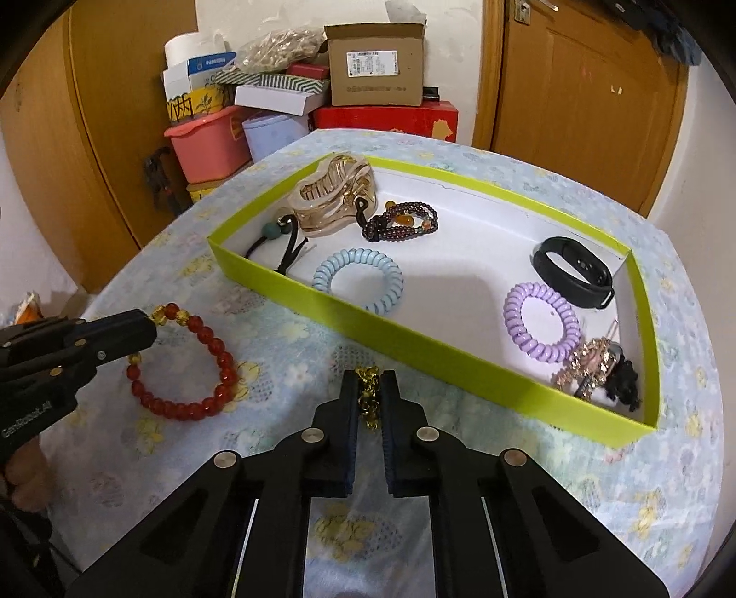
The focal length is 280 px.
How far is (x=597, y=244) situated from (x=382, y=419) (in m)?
0.21

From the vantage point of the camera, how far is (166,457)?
0.10 metres

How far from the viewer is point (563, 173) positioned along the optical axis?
74.8 cm

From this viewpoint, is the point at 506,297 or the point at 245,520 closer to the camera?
the point at 245,520

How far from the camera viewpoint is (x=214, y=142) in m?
0.60

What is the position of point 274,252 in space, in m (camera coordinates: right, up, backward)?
(-0.065, 0.041, -0.194)

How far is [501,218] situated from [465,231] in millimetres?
34

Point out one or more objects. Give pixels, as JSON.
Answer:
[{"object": "gold chain", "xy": [368, 400]}]

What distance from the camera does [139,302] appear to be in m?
0.17

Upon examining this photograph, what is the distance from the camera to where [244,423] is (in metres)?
0.12

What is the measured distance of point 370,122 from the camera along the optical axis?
64.4 cm

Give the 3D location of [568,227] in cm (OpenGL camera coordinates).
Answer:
(15.6, 6.2, -17.0)

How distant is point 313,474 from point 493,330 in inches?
4.72

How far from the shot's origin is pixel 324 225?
0.620 feet

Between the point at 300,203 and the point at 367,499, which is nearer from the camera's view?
the point at 367,499

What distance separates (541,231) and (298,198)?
0.18 metres

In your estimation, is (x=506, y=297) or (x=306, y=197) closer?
(x=506, y=297)

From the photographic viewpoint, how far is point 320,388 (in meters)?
0.13
